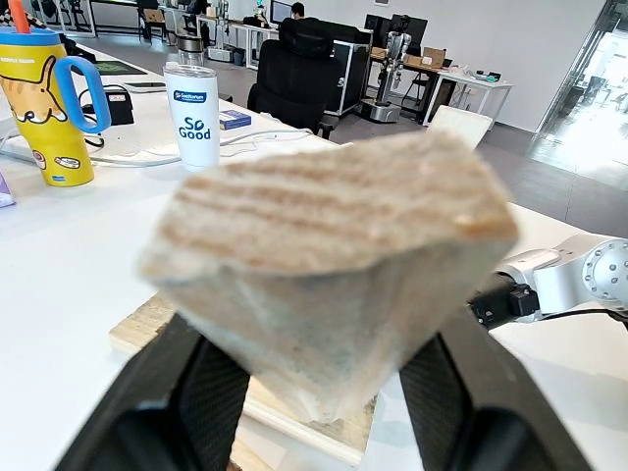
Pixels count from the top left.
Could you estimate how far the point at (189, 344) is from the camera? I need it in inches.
2.5 in
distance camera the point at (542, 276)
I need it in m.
0.266 m
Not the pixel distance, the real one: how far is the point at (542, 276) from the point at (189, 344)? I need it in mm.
304 mm
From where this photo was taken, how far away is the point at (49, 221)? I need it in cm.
40.5 cm
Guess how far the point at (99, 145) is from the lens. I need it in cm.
60.8 cm
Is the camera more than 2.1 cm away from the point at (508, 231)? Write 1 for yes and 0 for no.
1
